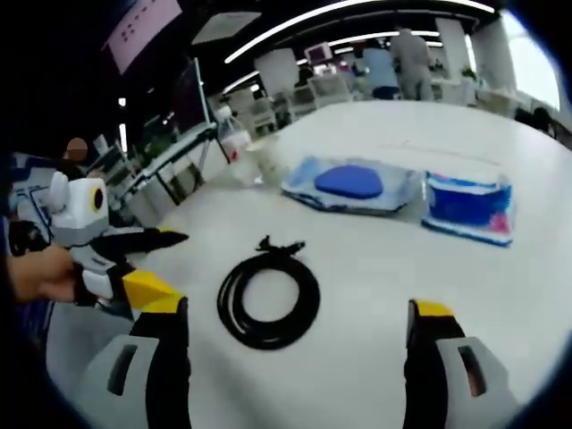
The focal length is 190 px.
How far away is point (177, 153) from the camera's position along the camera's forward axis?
0.44 metres

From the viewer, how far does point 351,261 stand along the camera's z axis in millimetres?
188

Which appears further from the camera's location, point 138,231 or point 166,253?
point 166,253

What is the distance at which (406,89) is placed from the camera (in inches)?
67.29

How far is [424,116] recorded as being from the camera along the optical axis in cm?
45.6

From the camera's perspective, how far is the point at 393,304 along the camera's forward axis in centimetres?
13.9

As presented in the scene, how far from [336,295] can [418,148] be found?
0.34 m

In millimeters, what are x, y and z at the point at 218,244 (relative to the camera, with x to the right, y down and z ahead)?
(-122, 42, 283)

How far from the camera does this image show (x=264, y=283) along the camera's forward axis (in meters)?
0.20

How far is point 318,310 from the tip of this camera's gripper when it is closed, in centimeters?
4.5

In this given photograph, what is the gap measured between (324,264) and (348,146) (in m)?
0.32

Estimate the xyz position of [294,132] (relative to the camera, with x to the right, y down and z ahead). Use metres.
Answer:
(-0.002, -0.307, 0.634)

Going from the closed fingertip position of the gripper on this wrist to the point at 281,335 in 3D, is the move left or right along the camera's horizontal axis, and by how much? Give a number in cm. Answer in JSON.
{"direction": "left", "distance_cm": 2.4}

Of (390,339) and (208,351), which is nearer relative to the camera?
(390,339)

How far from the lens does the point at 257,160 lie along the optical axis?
0.34 m

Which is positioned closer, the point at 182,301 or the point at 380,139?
the point at 182,301

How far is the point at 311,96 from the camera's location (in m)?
2.16

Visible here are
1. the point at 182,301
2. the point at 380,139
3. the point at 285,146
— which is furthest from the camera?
the point at 285,146

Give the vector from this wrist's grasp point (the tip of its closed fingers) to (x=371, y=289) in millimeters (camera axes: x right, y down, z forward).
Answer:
(60, 11, 30)

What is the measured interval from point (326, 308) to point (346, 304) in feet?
0.06

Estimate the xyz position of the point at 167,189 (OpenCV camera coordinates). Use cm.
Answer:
(-108.3, -24.8, 133.6)

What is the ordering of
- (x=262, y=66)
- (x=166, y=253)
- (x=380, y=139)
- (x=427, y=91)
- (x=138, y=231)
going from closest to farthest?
(x=138, y=231)
(x=166, y=253)
(x=380, y=139)
(x=427, y=91)
(x=262, y=66)

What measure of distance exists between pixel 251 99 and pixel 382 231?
5523 mm

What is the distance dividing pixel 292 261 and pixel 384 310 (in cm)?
10.9

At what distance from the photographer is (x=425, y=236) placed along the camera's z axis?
175mm

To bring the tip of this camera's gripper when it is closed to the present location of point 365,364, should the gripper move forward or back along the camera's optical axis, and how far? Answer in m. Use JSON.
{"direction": "back", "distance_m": 0.019}

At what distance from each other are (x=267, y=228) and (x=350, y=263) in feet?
0.44
